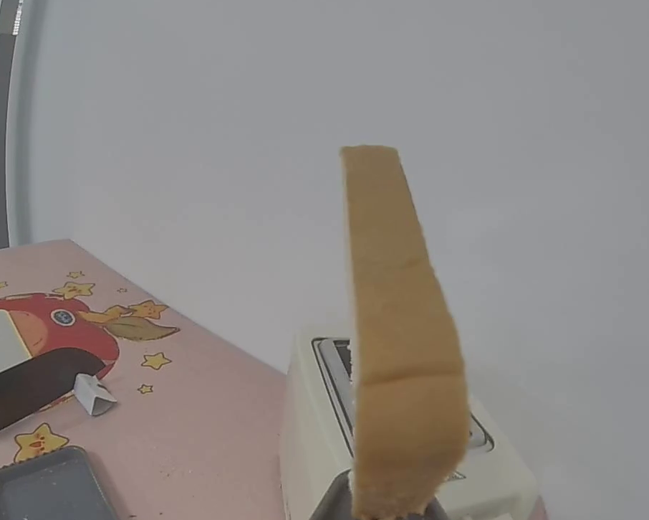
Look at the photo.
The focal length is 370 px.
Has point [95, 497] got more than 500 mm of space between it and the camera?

no

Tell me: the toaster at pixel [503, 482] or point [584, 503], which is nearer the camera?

the toaster at pixel [503, 482]

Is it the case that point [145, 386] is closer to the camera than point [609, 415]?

no

